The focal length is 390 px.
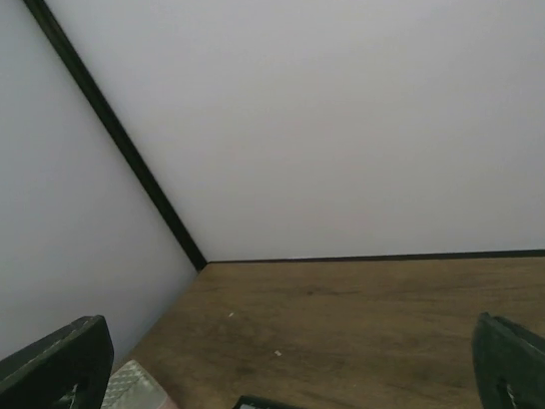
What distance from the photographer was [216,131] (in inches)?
32.35

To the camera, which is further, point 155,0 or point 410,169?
point 155,0

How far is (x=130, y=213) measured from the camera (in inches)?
38.88

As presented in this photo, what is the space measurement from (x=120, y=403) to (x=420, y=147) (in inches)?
27.81

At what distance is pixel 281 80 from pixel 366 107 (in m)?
0.157

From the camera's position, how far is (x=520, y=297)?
55.0cm

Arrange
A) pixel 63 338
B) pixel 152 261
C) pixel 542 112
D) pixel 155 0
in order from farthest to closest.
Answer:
pixel 152 261, pixel 155 0, pixel 542 112, pixel 63 338

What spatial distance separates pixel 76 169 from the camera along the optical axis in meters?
0.894

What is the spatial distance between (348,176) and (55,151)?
2.077 ft

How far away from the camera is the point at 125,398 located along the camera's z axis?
0.742 m

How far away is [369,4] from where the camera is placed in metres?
0.542

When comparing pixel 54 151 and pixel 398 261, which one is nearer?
pixel 398 261

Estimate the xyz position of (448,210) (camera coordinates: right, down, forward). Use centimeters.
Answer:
(30.5, 0.9, 66.6)

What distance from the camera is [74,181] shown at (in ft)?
2.912

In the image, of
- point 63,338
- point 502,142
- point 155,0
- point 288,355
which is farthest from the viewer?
point 155,0

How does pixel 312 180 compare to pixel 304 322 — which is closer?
pixel 304 322

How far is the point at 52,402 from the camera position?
0.078 meters

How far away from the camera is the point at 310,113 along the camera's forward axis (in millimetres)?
691

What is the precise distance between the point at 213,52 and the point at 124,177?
1.419ft

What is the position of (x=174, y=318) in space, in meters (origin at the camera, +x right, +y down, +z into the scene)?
(-0.223, 0.261, 0.907)

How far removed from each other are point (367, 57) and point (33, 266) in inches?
29.66

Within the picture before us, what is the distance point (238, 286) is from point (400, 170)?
452 mm

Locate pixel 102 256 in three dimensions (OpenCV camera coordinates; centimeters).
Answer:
(-39.4, 12.0, 91.9)
